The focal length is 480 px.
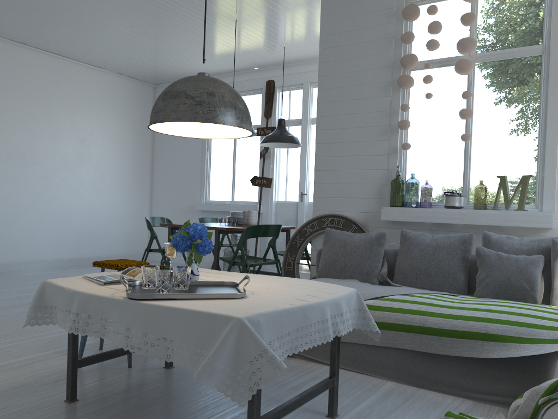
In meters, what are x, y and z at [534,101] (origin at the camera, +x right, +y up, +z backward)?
(2.24, 1.03, -4.24)

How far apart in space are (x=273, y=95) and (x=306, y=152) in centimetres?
124

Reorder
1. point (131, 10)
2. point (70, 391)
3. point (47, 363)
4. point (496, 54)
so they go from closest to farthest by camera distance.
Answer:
point (70, 391)
point (47, 363)
point (496, 54)
point (131, 10)

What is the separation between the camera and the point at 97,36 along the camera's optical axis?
7343 millimetres

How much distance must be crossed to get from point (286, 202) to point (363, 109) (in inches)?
140

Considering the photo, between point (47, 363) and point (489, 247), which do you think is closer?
point (47, 363)

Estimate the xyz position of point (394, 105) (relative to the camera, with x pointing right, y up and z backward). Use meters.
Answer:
(1.16, 1.14, -4.85)

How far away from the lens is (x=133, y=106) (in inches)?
383

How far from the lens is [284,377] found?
334cm

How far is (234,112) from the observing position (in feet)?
8.46

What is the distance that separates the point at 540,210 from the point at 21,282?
6.49m

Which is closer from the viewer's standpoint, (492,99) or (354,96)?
(492,99)

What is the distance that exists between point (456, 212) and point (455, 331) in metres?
1.53

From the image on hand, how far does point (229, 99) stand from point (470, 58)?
9.67 feet

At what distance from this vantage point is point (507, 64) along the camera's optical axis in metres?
4.36

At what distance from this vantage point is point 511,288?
141 inches

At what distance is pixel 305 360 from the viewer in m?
3.74

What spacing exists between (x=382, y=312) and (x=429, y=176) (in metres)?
1.83

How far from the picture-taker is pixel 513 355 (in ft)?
9.40

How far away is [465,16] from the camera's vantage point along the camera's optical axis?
14.2 ft

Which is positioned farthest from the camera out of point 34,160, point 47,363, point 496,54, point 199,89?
point 34,160

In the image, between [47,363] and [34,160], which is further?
[34,160]

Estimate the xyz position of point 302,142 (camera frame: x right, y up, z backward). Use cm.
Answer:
(40, 128, -816)
